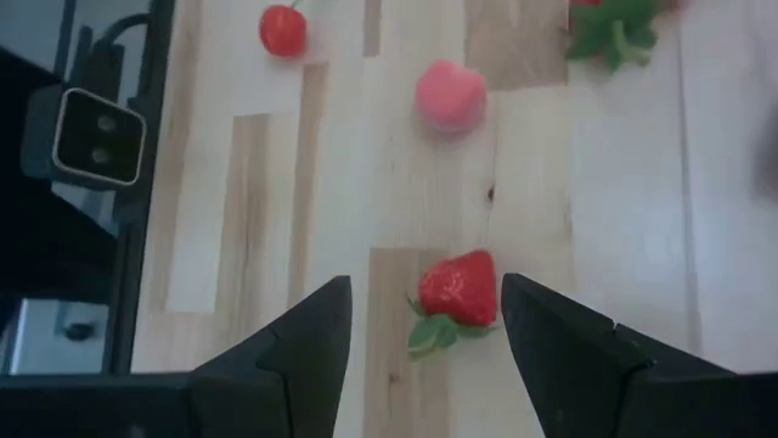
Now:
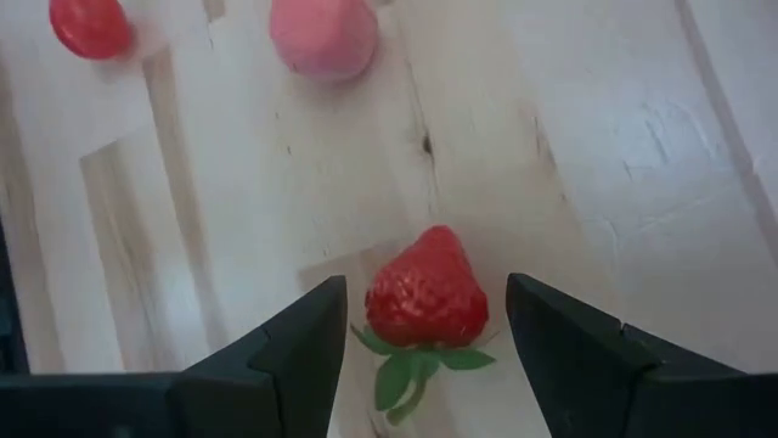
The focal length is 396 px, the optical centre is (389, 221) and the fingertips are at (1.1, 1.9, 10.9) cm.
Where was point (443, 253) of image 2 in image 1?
[481, 267]
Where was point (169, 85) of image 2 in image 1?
[320, 91]
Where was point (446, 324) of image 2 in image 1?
[472, 310]
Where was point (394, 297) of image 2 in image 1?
[445, 283]
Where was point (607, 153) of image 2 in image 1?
[608, 238]
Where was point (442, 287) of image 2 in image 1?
[476, 288]
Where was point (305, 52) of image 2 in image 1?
[435, 112]
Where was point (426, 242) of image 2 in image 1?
[472, 257]
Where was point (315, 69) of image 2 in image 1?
[436, 123]
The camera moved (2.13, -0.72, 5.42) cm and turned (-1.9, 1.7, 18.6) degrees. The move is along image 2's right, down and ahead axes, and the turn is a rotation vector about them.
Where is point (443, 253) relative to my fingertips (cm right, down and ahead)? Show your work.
In image 1: (481, 267)
Lens distortion: small
With the camera's turn undone = (481, 267) rotated by (1.9, -1.7, -18.6) degrees = (476, 224)
Parallax in x = 476 − 443 = 33 px
Pixels from centre = 476 − 389 = 87 px
Depth = (focal length × move right − pixels from centre × move ahead) ÷ parallax = (396 × 2.13 − 87 × 5.42) ÷ 33 = (843.48 − 471.54) ÷ 33 = 371.94 ÷ 33 = 11.3 cm
Right of the camera = (x − centre x) × depth ÷ focal length = (443 − 389) × 11.3 ÷ 396 = 1.5 cm
Down from the camera = (y − centre y) × depth ÷ focal length = (253 − 221) × 11.3 ÷ 396 = 0.9 cm
Offset = (right, down, depth) − fingertips = (1.5, 0.9, 11.3) − (1.1, 1.9, 10.9) = (0.4, -1.0, 0.4) cm
Between the fingers? maybe
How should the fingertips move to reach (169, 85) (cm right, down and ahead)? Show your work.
In image 1: (320, 91)
Lens distortion: small
With the camera's turn undone = (320, 91) rotated by (1.9, -1.7, -18.6) degrees = (266, 107)
Parallax in x = 266 − 169 = 97 px
Pixels from centre = 266 − 389 = -123 px
Depth = (focal length × move right − pixels from centre × move ahead) ÷ parallax = (396 × 2.13 − (-123) × 5.42) ÷ 97 = (843.48 − (-666.66)) ÷ 97 = 1510.14 ÷ 97 = 15.6 cm
Right of the camera = (x − centre x) × depth ÷ focal length = (169 − 389) × 15.6 ÷ 396 = -8.7 cm
Down from the camera = (y − centre y) × depth ÷ focal length = (85 − 221) × 15.6 ÷ 396 = -5.4 cm
Offset = (right, down, depth) − fingertips = (-8.7, -5.4, 15.6) − (1.1, 1.9, 10.9) = (-9.8, -7.3, 4.7) cm
Between the fingers? no
